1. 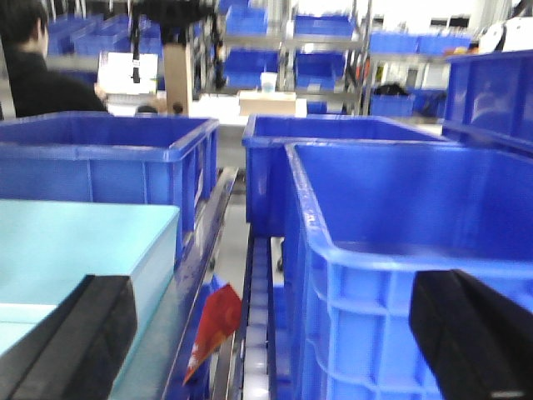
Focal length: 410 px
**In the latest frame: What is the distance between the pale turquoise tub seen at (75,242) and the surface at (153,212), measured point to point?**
9.9 cm.

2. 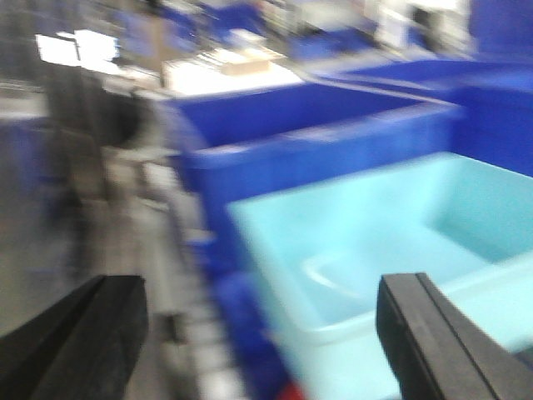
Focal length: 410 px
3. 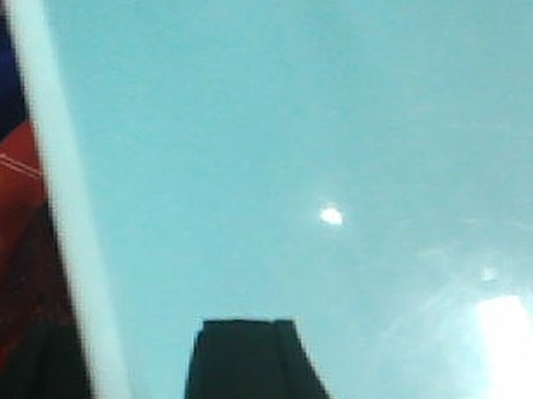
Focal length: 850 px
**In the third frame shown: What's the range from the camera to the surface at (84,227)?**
11.1 cm.

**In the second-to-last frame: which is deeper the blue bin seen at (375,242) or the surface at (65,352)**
The blue bin seen at (375,242).

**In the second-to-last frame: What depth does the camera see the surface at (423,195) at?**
55.6 cm.

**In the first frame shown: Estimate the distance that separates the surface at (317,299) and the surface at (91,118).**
78.4 cm.

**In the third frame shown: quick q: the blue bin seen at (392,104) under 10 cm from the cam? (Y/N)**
N.

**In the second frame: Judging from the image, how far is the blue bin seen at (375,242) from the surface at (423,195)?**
9.3 cm.

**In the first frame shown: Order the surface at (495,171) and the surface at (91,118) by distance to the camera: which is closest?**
The surface at (495,171).

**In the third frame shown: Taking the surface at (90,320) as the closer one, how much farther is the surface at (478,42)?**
12.6 cm.

